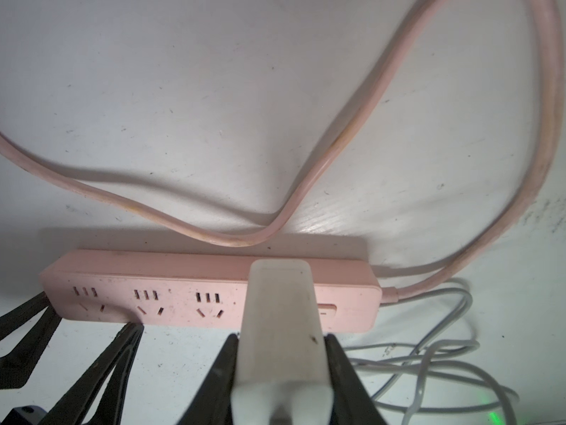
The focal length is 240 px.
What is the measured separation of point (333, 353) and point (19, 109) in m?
0.20

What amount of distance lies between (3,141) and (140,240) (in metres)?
0.09

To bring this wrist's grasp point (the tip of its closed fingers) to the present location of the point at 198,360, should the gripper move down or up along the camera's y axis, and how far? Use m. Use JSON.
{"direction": "down", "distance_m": 0.089}

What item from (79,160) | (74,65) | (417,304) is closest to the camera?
(74,65)

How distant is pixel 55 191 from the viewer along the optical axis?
0.15 m

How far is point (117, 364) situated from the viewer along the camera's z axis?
0.16 meters

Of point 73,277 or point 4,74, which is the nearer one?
point 4,74

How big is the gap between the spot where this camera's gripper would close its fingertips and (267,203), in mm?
83

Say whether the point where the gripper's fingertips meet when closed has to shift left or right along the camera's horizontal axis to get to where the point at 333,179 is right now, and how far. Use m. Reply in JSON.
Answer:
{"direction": "right", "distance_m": 0.032}

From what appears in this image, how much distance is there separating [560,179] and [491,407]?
0.837 ft

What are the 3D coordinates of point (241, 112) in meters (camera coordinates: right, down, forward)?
(-0.023, -0.052, 0.131)

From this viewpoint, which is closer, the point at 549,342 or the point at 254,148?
the point at 254,148

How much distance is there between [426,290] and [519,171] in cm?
9.5

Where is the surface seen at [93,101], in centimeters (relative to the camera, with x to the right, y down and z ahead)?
(-10.5, -5.7, 13.0)

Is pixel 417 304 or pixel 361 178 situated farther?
pixel 417 304

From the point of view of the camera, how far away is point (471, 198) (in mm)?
153

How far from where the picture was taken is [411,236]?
16.7 cm

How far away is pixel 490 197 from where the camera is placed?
0.502 ft

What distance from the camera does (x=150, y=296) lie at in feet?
0.52

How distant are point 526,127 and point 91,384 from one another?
11.15 inches

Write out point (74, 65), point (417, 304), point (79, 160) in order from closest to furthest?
point (74, 65), point (79, 160), point (417, 304)

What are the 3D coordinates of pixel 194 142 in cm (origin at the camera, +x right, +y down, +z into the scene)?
(-5.2, -3.8, 13.9)

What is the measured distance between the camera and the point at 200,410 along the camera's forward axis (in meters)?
0.06

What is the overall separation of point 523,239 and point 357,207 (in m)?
0.12

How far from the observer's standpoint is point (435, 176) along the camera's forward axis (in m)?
0.15

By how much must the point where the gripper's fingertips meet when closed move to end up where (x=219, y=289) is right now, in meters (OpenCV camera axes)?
(-0.041, -0.003, 0.059)

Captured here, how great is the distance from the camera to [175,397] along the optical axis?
0.27 metres
